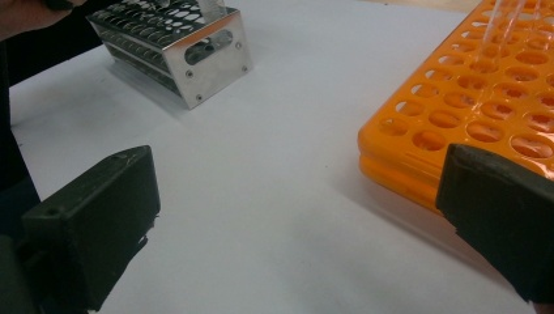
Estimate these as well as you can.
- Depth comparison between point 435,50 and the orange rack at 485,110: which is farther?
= point 435,50
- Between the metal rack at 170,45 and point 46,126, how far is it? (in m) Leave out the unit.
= 0.221
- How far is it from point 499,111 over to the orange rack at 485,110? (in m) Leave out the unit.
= 0.009
